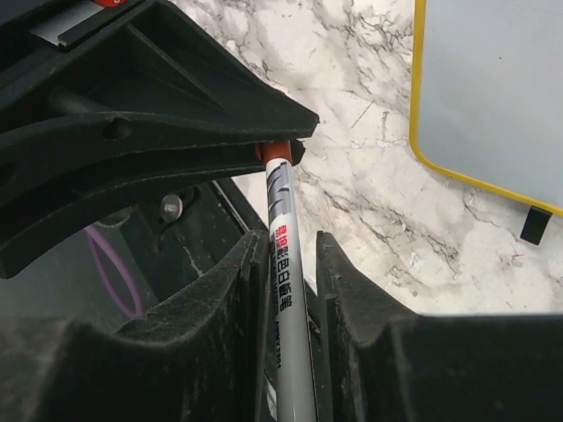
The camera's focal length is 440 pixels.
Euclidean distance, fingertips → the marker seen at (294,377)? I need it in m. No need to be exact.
I'd put it at 0.05 metres.

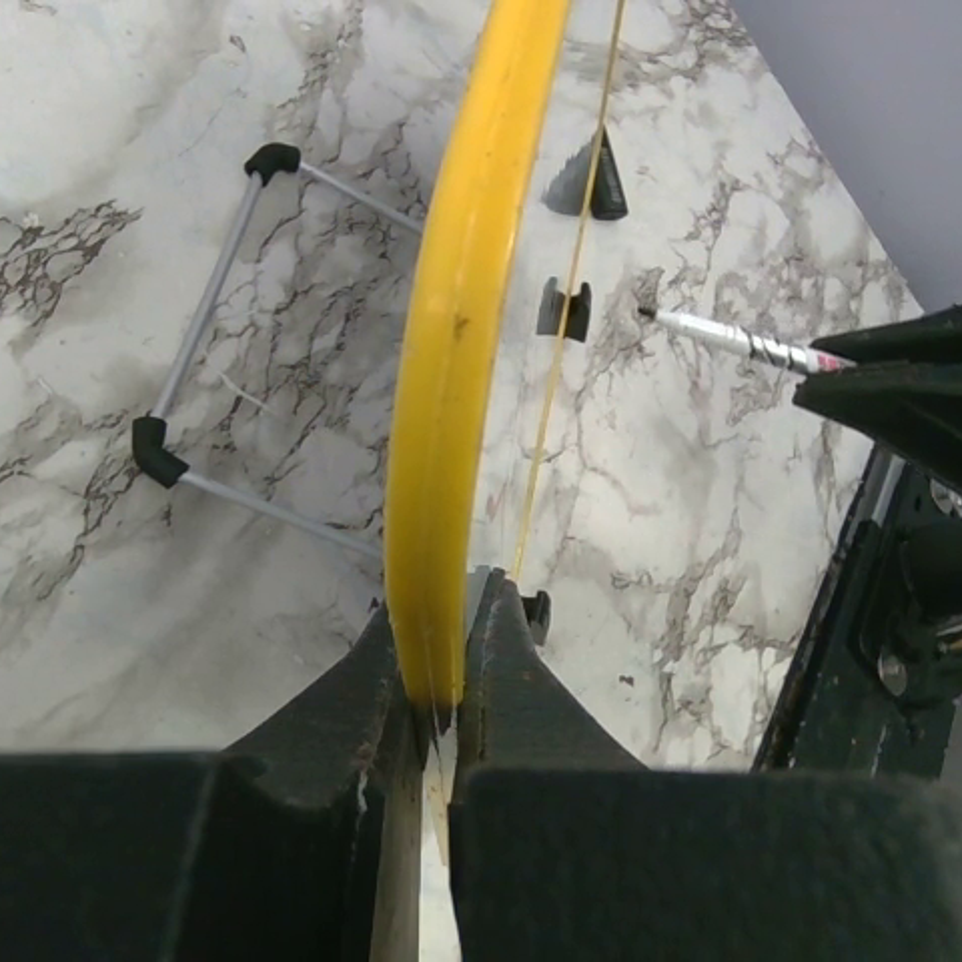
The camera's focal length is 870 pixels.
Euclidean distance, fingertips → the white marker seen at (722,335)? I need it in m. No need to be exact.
I'd put it at 0.20 metres.

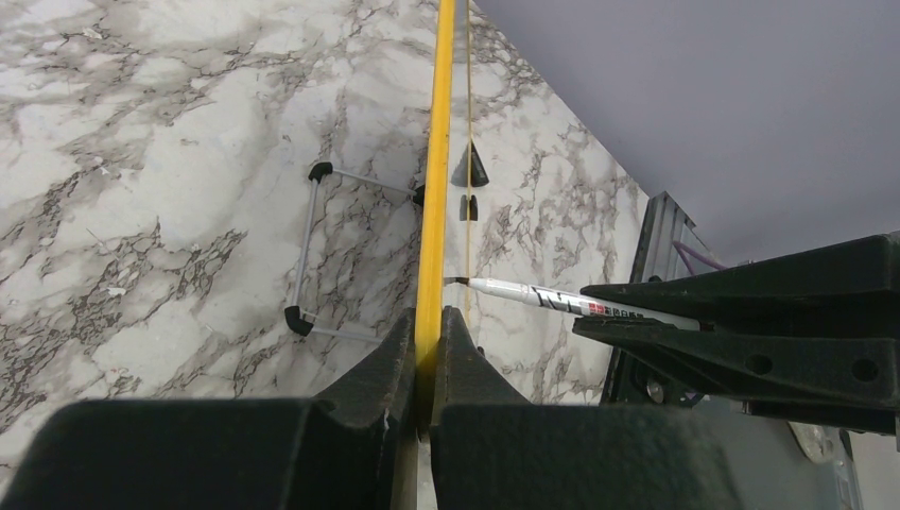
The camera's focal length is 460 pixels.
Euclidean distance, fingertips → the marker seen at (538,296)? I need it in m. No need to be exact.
I'd put it at 0.09 metres.

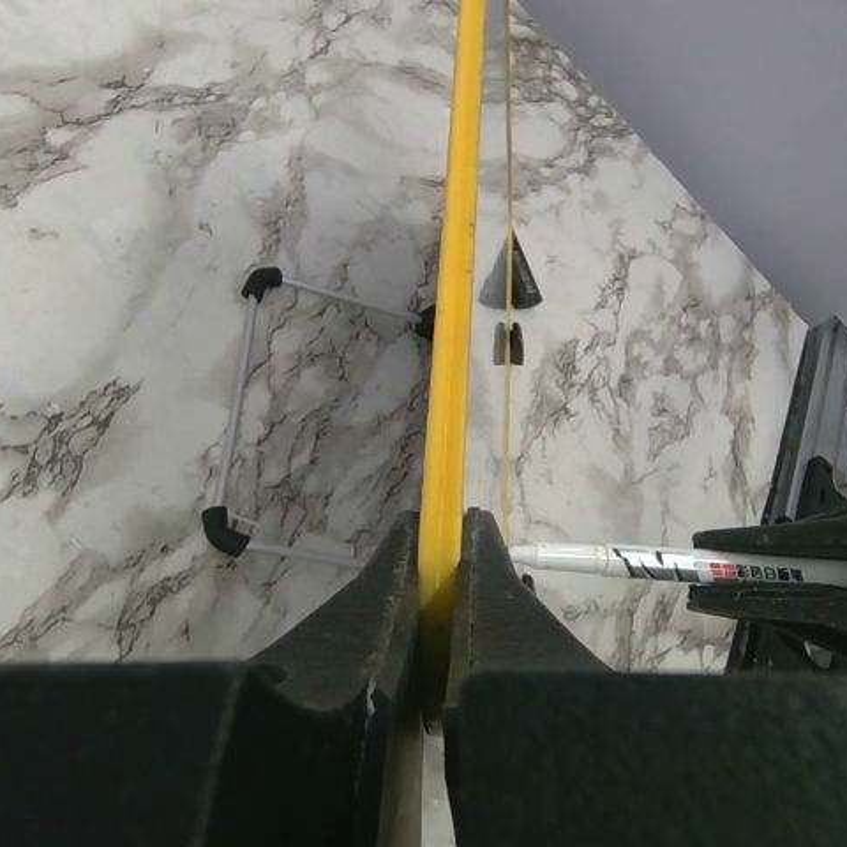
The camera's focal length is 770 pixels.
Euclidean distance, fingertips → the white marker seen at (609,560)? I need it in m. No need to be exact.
I'd put it at 0.09 metres.

